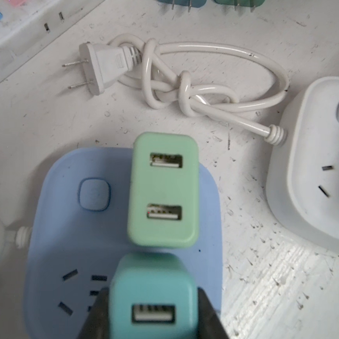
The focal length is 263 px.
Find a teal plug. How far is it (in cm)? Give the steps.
Position in the image: (152, 311)
Opposite edges: (108, 321), (197, 321)
Size in the image = 197 − 108 = 89 px
Actual size ≈ 2.5 cm
Depth = focal length × actual size / size in the image = 263 × 2.5 / 89 = 7.4 cm
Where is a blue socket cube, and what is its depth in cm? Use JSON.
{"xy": [62, 239], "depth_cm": 12.8}
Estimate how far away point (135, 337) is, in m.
0.073
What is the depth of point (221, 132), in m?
0.187
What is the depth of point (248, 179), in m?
0.179
